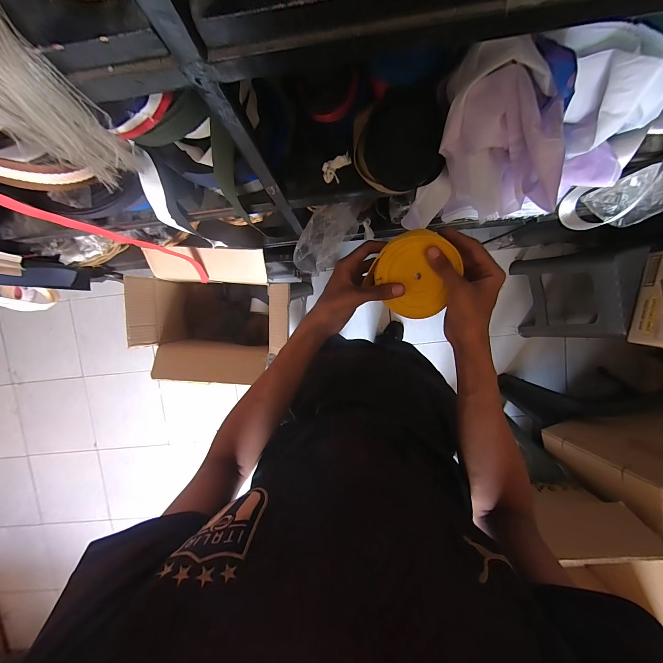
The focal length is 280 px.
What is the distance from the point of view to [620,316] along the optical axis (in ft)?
2.851

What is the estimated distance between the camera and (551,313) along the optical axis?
1.254 m

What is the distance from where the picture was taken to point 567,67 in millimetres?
301

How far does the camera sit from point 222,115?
226mm

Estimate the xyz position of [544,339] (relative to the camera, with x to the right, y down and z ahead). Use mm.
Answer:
(974, 35, 1294)

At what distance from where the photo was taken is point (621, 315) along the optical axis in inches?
33.92

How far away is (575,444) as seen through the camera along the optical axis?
35.94 inches

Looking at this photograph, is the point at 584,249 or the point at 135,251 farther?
the point at 584,249

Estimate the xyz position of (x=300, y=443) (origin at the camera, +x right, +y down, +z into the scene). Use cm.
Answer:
(-3.8, 13.9, 35.3)

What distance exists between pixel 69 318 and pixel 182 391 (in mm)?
672

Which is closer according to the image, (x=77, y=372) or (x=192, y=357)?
(x=192, y=357)

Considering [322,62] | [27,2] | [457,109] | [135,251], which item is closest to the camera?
[27,2]

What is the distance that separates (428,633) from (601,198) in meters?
0.825

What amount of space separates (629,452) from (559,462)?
184 mm

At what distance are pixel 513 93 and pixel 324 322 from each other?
306 mm

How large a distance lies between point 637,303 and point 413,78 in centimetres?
97.4

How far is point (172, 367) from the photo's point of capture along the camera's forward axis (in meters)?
0.742

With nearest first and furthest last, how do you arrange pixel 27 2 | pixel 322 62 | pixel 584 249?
pixel 27 2 → pixel 322 62 → pixel 584 249

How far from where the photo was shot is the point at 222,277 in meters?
0.719

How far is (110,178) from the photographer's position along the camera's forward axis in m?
0.251

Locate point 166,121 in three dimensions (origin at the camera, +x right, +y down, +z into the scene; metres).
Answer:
(-0.146, -0.186, 0.251)

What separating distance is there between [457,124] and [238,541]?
442 millimetres

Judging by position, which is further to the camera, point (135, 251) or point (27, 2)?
point (135, 251)
